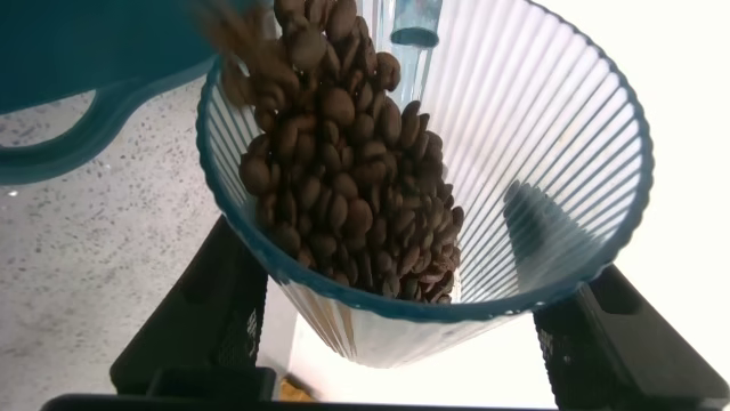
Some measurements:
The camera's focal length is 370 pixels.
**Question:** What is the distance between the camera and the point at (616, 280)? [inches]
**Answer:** That's 3.4 inches.

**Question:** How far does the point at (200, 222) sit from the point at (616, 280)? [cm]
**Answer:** Roughly 32.4 centimeters.

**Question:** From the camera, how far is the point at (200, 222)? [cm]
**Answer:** It's 33.5 centimeters away.

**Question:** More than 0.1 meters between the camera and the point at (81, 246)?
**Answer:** Yes.

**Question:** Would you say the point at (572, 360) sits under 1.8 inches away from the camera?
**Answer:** No.

